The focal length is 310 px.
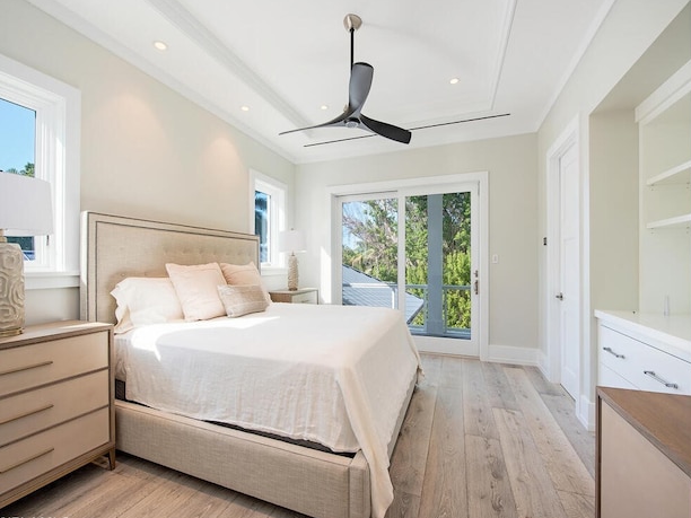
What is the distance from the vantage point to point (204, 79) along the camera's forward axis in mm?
2712

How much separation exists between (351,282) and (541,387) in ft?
8.39

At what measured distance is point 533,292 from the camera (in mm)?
3530

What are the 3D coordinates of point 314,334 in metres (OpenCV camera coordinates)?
(-0.18, 0.43, 1.74)

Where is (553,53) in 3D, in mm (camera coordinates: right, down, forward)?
(1580, -1558, 2366)

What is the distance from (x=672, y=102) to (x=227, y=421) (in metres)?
2.99

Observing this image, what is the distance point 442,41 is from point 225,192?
2443mm

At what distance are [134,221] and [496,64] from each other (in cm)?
314

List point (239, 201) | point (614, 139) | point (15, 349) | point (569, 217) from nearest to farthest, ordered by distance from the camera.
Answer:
point (15, 349) < point (614, 139) < point (569, 217) < point (239, 201)

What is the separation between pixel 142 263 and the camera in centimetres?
234

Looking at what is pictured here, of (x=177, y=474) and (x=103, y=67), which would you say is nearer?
(x=177, y=474)

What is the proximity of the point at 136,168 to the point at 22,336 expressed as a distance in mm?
1513

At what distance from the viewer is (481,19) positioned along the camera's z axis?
2.15 metres

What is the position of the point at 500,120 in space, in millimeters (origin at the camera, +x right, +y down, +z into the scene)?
(1727, -1544, 3453)

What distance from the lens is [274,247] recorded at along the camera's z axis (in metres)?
4.37

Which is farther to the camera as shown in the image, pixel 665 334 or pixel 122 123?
pixel 122 123

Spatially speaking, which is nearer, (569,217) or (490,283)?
(569,217)

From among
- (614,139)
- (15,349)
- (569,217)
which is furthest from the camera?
(569,217)

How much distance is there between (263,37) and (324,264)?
2827 mm

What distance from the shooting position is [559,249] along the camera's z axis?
299 cm

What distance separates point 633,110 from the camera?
82.2 inches

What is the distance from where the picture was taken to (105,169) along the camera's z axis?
2.22m

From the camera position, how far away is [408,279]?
4.14 meters
